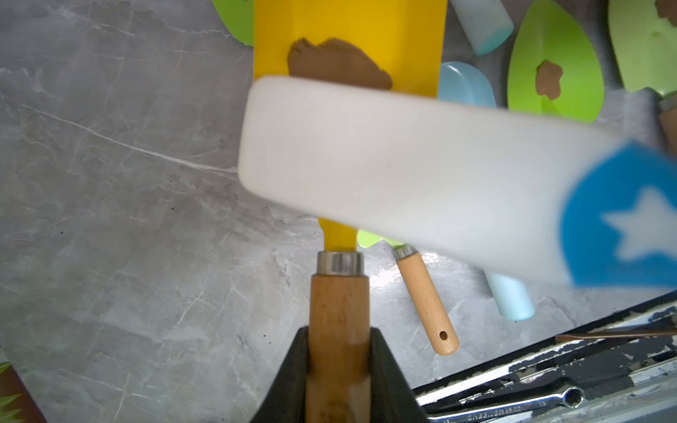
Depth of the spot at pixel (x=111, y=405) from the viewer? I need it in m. Somewhere near 0.281 m.
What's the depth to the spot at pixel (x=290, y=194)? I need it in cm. Maybe 7.1 cm.
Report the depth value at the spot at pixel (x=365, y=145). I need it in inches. Depth: 2.4 in.
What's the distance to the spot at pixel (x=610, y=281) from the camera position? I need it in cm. I'd estimate 4.5 cm.
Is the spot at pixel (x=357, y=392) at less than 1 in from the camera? No
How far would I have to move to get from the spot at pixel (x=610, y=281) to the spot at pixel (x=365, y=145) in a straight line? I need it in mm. About 55 mm apart.
